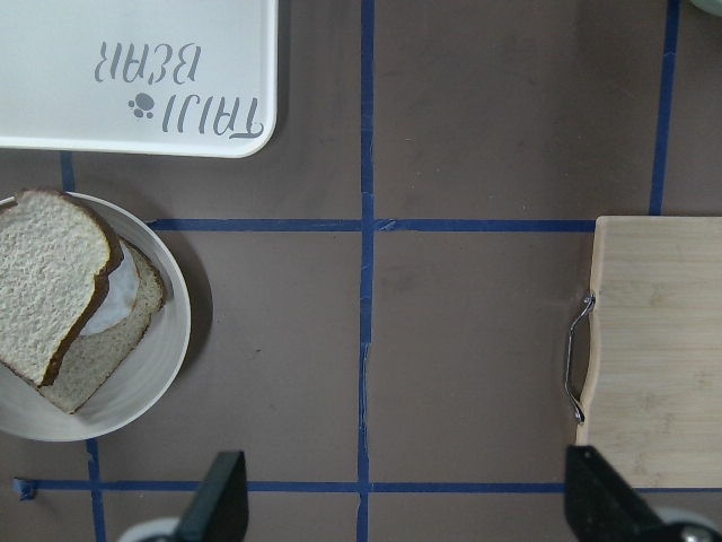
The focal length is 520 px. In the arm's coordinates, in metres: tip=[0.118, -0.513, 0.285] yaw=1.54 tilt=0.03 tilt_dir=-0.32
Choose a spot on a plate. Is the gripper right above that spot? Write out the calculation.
Plate: pixel (147, 373)
Spot straight below the gripper: (381, 299)
Offset right in the picture ≈ -0.197 m
Offset up in the picture ≈ -0.057 m
Picture right, in the arm's axes = (cos(yaw), sin(yaw)) = (cos(1.54), sin(1.54)) = (0.031, 1.000)
Picture up, in the arm's axes = (-sin(yaw), cos(yaw)) = (-1.000, 0.031)
Move = offset right × picture right + offset up × picture up = -0.197 × (0.031, 1.000) + (-0.057) × (-1.000, 0.031) = (0.051, -0.199) m
Target = tip + move = (0.118, -0.513) + (0.051, -0.199) = (0.169, -0.712) m
Distance to move = √(0.051² + (-0.199)²) = 0.205 m
Lined up (within 0.02 m)? 0.205 ≥ 0.02, so no
